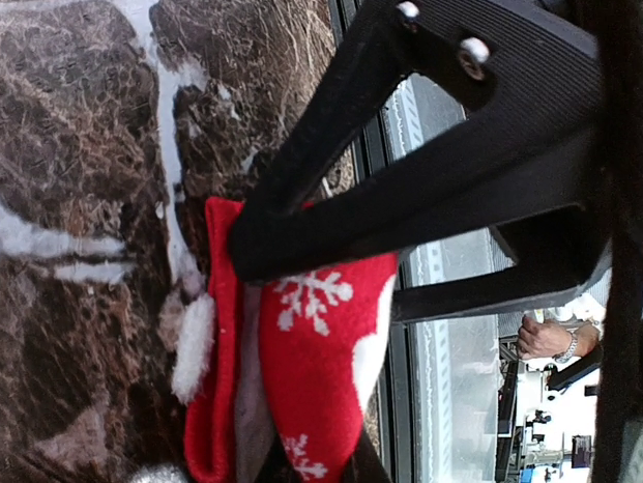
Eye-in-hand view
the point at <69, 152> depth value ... 5.7 cm
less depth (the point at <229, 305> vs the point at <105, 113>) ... the point at <105, 113>
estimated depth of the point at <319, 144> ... 7.1 cm
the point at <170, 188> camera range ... 7.8 cm
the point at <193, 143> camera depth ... 8.5 cm
